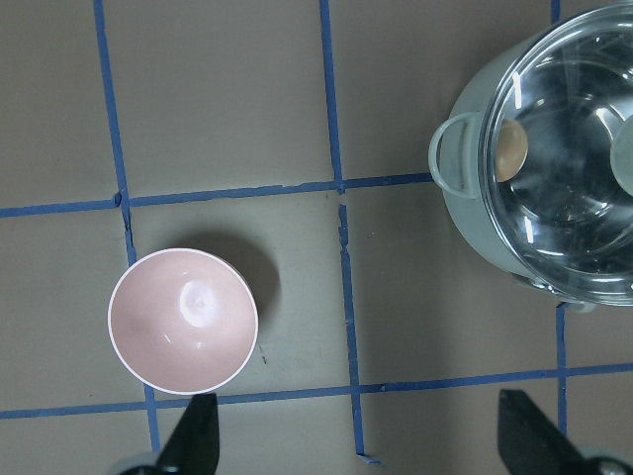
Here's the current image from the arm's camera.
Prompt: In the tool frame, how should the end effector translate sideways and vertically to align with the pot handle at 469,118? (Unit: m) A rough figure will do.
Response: Go 0.11 m right and 0.13 m up.

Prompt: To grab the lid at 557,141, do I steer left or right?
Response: I'd say right.

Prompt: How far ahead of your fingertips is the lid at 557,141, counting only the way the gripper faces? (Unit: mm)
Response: Roughly 324 mm ahead of the tips.

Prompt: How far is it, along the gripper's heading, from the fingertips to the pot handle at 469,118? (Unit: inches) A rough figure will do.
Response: The pot handle at 469,118: 9 in.

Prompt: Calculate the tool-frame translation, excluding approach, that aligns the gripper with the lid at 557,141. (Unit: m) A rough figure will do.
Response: Move 0.23 m right and 0.12 m up.

